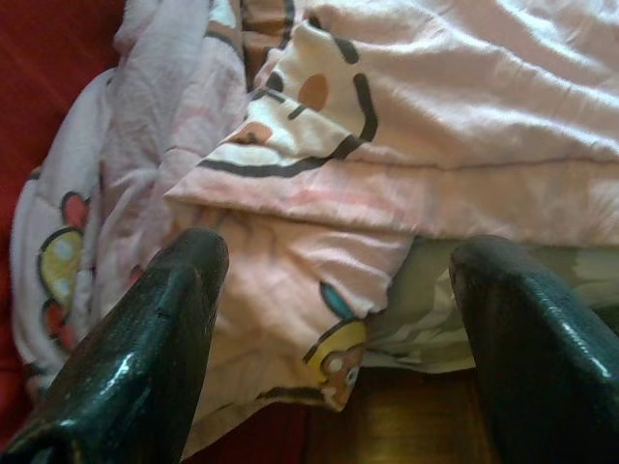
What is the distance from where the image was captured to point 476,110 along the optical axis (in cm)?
25.7

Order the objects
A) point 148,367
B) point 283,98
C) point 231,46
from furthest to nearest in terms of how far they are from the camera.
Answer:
1. point 231,46
2. point 283,98
3. point 148,367

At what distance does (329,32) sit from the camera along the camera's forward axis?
0.282 m

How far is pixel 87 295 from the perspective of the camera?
0.311 meters

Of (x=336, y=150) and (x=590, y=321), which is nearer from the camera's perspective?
(x=590, y=321)

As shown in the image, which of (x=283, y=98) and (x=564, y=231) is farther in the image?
(x=283, y=98)

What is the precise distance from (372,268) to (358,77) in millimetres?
135

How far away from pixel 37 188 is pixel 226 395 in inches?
9.52

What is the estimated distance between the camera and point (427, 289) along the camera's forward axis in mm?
291

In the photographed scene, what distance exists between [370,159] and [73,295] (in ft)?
0.840

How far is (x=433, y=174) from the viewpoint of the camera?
27.0cm

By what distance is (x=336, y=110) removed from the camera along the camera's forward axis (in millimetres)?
283

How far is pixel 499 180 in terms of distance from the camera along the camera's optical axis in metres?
0.260

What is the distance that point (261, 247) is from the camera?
0.270 meters

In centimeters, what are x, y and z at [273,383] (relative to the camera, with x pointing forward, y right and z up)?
(30.2, -2.8, -11.9)

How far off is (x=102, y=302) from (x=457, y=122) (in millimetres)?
296

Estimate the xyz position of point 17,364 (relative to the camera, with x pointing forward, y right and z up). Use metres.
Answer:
(0.304, -0.229, -0.105)

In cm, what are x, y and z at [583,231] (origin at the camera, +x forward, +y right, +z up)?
(24.7, 17.8, 0.0)

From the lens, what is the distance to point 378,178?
274mm

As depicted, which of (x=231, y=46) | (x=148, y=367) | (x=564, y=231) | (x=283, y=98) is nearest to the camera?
(x=148, y=367)

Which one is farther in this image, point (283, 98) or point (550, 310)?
point (283, 98)

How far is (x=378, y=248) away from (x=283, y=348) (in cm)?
9.4

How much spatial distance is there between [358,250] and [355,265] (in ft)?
0.034
